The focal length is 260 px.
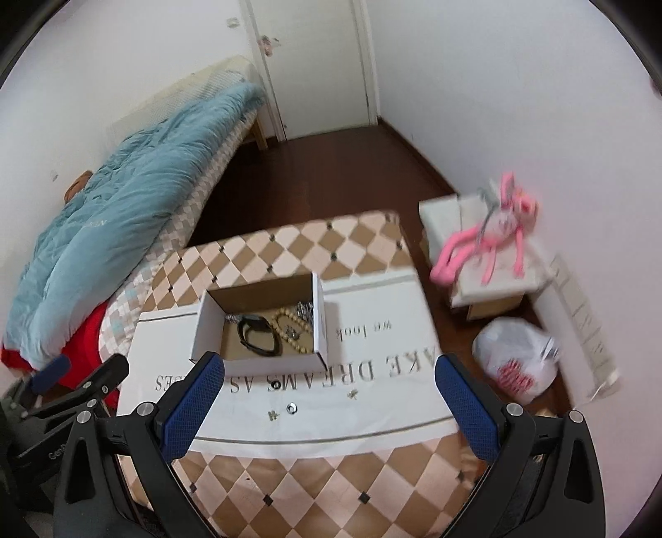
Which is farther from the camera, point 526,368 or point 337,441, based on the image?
point 526,368

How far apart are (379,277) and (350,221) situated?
0.157 m

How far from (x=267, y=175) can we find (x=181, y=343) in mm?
1547

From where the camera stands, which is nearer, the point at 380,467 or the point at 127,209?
the point at 380,467

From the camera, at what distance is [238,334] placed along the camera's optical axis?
0.361 metres

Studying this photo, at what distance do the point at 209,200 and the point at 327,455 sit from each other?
175.2 centimetres

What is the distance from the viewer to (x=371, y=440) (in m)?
0.265

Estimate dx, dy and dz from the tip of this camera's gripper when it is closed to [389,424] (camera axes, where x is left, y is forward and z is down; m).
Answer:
(-0.073, 0.145, 0.140)

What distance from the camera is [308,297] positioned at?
391 mm

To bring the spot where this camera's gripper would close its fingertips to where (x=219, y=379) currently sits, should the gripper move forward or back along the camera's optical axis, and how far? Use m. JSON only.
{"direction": "back", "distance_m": 0.029}

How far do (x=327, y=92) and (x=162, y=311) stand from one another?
2146 millimetres

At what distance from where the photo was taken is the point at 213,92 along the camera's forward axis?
1.433 m

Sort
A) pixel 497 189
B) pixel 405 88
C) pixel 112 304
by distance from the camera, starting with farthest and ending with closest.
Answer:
pixel 405 88 → pixel 497 189 → pixel 112 304

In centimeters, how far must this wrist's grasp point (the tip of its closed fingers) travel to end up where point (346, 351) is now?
22.7

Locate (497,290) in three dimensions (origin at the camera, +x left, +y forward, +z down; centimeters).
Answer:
(-48.2, 61.9, 2.5)

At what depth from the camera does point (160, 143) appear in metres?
1.238

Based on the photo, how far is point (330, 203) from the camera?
1.322m

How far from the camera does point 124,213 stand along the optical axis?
47.4cm

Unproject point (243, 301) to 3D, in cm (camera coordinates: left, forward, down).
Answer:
(13.6, 39.1, 3.2)

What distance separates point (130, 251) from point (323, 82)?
2034mm

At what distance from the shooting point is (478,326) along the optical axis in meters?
0.760

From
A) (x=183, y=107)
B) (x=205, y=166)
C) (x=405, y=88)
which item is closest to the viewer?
(x=205, y=166)

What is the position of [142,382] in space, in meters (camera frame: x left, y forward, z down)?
(0.347, 0.352, 0.187)

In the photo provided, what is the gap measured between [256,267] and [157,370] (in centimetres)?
27.7

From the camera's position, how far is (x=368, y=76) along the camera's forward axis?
5.363 ft

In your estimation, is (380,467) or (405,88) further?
(405,88)

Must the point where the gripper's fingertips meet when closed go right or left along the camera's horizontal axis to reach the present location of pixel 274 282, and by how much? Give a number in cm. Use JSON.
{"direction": "left", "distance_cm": 7.9}
